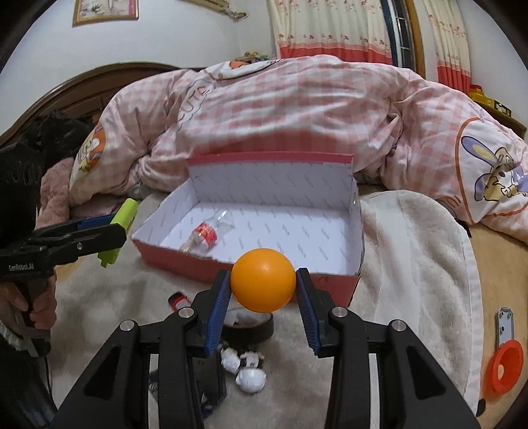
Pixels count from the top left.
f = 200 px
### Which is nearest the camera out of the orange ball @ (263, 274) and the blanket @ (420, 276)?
the orange ball

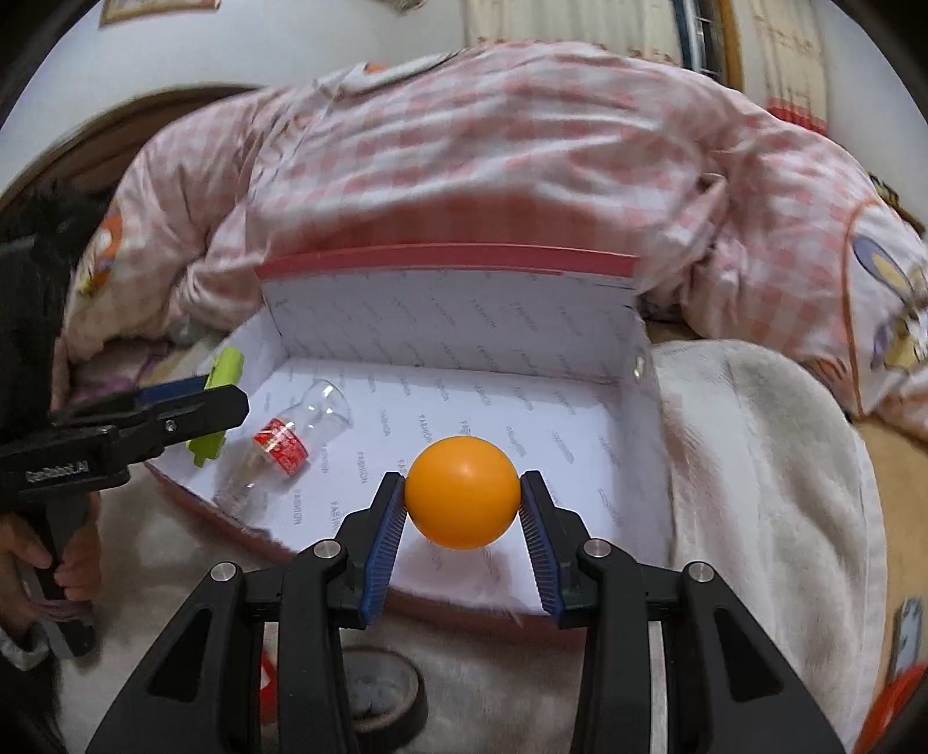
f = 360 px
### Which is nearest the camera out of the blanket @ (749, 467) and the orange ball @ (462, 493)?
the orange ball

